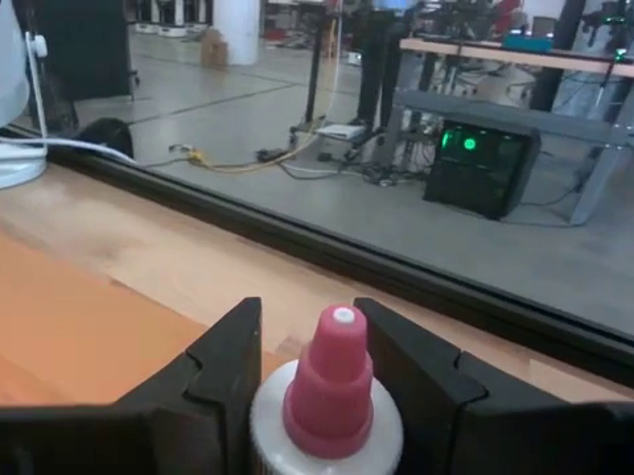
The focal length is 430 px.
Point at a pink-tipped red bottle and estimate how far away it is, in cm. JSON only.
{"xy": [325, 417], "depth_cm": 6.6}
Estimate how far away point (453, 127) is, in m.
2.32
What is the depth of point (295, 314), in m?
0.25
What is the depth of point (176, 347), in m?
0.22
